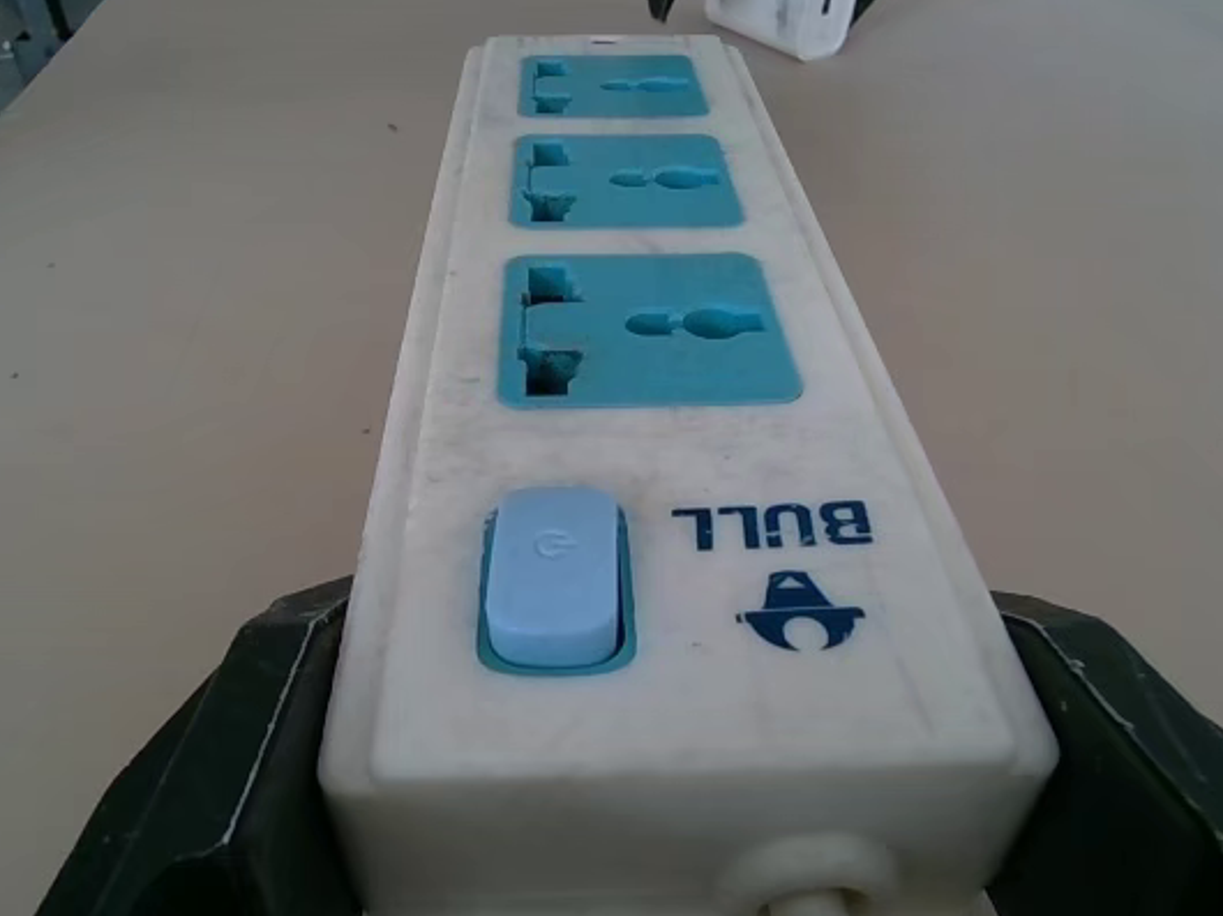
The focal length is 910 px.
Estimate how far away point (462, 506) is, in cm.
8.4
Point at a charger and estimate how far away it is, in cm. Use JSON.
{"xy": [788, 8], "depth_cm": 27.3}
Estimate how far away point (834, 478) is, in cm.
8.6
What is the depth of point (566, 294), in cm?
11.7
